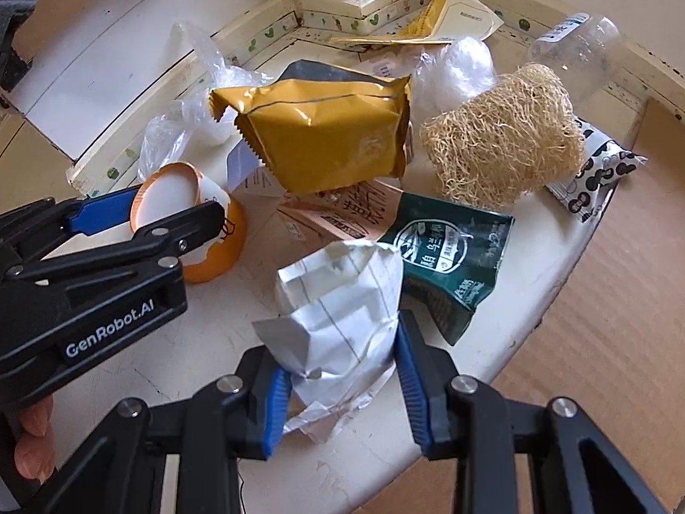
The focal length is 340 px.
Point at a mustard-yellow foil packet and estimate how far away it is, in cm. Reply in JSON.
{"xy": [322, 131], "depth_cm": 12.1}
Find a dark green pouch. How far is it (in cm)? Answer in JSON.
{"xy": [451, 259], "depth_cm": 13.5}
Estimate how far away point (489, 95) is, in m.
0.145
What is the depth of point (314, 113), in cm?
11.8
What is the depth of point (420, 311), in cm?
16.2
